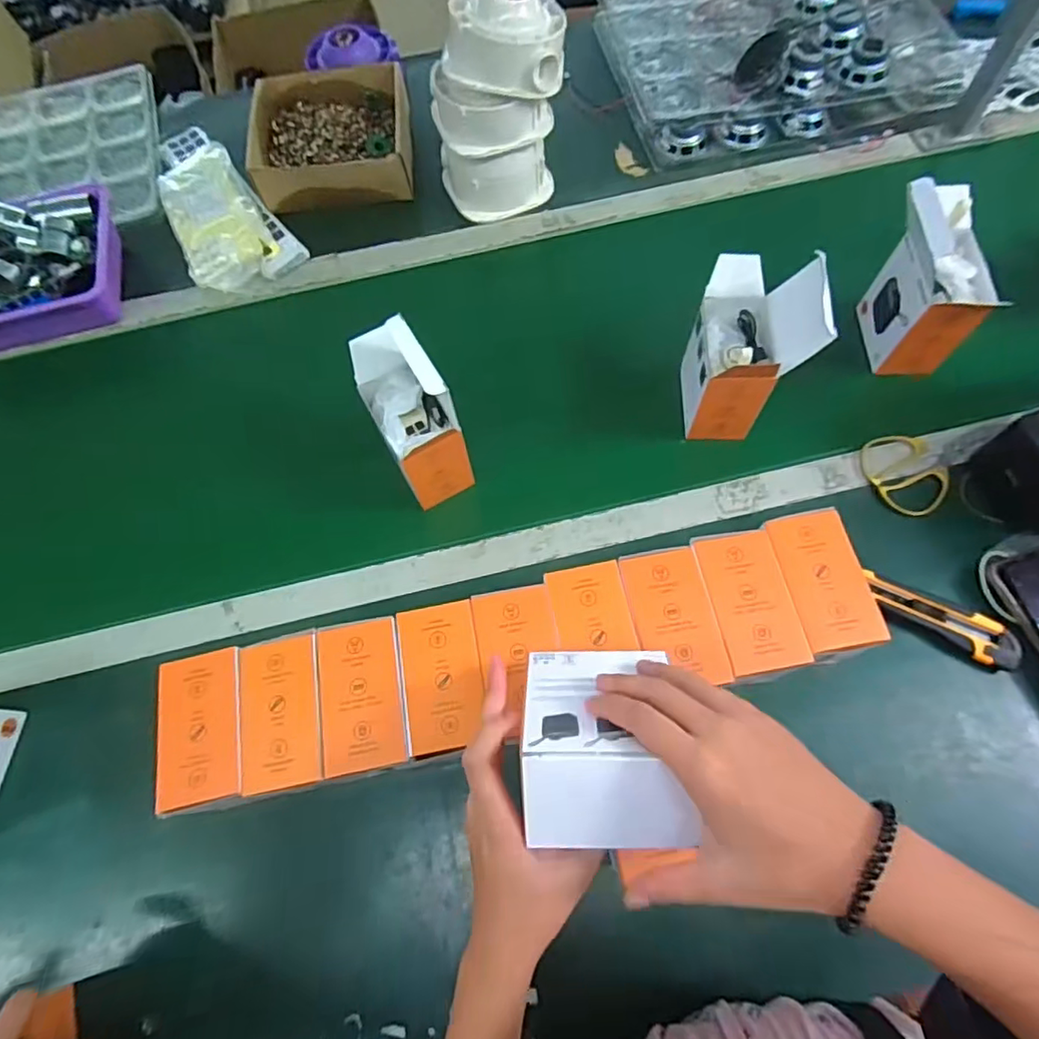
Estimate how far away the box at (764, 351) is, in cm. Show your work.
Edge pixels: (741, 253), (741, 440)
True span ≈ 18.7 cm
Apparent span = 440 - 253 = 187 px
Focal length ≈ 580 px
Distance = focal length * true span / apparent span = 580 * 18.7 / 187 = 58.0 cm
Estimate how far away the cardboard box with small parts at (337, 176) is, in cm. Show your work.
Edge pixels: (247, 138), (412, 138)
True span ≈ 22.9 cm
Apparent span = 412 - 247 = 165 px
Distance = focal length * true span / apparent span = 580 * 22.9 / 165 = 80.5 cm
